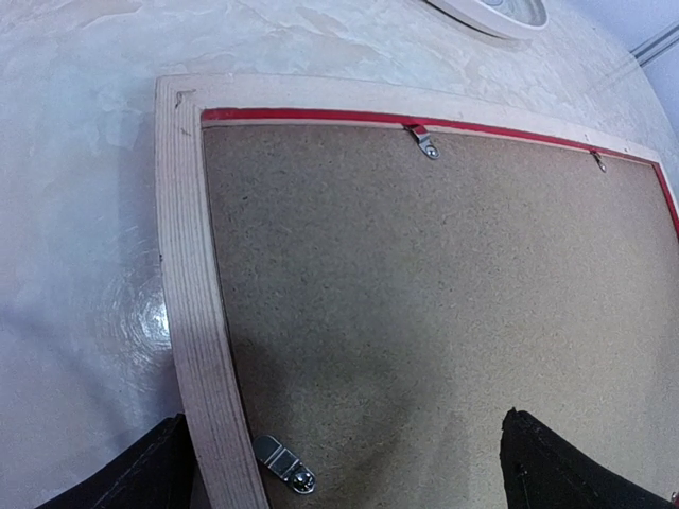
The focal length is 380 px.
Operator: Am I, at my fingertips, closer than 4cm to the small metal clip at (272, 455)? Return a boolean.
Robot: True
